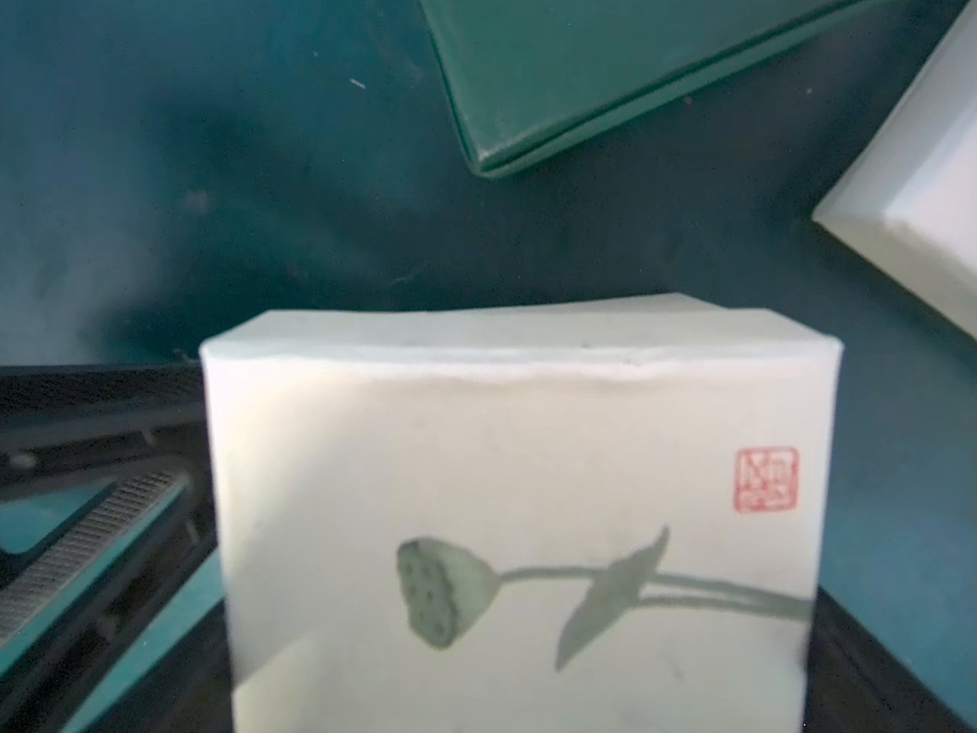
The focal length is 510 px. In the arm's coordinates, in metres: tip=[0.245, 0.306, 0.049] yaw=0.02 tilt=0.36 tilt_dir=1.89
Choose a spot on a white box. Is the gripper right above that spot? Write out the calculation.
White box: pixel (558, 438)
Spot straight below the gripper: (511, 598)
Offset right in the picture ≈ 0.009 m
Offset up in the picture ≈ 0.036 m
Picture right, in the arm's axes = (cos(yaw), sin(yaw)) = (cos(0.02), sin(0.02)) = (1.000, 0.020)
Picture up, in the arm's axes = (-sin(yaw), cos(yaw)) = (-0.020, 1.000)
Move = offset right * picture right + offset up * picture up = 0.009 * (1.000, 0.020) + 0.036 * (-0.020, 1.000) = (0.008, 0.036) m
Target = tip + move = (0.245, 0.306) + (0.008, 0.036) = (0.253, 0.342) m
Distance to move = sqrt(0.008^2 + 0.036^2) = 0.037 m
Lined up (within 0.02 m)? 0.037 >= 0.02, so no
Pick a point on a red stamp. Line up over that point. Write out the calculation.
Red stamp: pixel (764, 491)
Spot straight below the gripper: (511, 598)
Offset right in the picture ≈ 0.038 m
Offset up in the picture ≈ 0.029 m
Picture right, in the arm's axes = (cos(yaw), sin(yaw)) = (cos(0.02), sin(0.02)) = (1.000, 0.020)
Picture up, in the arm's axes = (-sin(yaw), cos(yaw)) = (-0.020, 1.000)
Move = offset right * picture right + offset up * picture up = 0.038 * (1.000, 0.020) + 0.029 * (-0.020, 1.000) = (0.037, 0.030) m
Target = tip + move = (0.245, 0.306) + (0.037, 0.030) = (0.282, 0.336) m
Distance to move = sqrt(0.037^2 + 0.030^2) = 0.048 m
Lined up already (within 0.02 m)? 0.048 >= 0.02, so no
